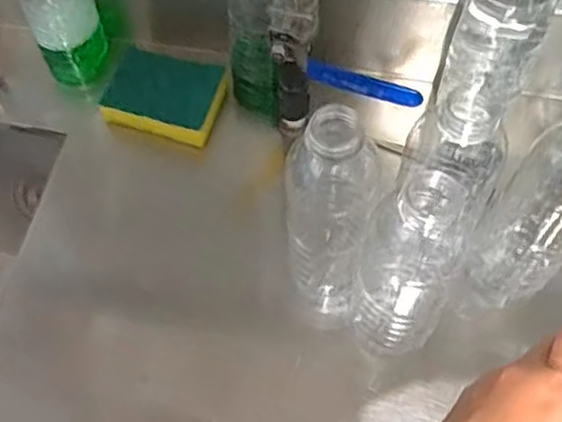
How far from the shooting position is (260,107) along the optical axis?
624 mm

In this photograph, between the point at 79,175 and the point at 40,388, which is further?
the point at 79,175

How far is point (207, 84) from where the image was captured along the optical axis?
0.616 metres

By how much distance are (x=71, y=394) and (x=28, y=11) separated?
0.323 metres

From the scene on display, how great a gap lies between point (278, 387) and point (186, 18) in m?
0.401

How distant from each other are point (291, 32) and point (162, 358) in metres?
0.264

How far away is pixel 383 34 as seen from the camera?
0.627m

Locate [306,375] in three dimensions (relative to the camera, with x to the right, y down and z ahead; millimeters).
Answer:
(18, 125, 530)

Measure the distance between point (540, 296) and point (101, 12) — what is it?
1.530ft

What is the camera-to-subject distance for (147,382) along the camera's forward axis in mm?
520

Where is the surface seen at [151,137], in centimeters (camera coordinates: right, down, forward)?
(-12.0, -6.7, 62.6)

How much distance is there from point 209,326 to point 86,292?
102mm

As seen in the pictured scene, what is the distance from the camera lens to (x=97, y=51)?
65.7 centimetres

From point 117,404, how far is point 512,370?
284 mm

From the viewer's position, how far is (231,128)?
0.630 metres

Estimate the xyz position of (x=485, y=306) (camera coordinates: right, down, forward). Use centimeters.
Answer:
(16.6, 7.8, 58.3)

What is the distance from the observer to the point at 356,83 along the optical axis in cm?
48.7

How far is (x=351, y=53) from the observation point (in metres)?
0.651

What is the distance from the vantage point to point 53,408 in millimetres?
507
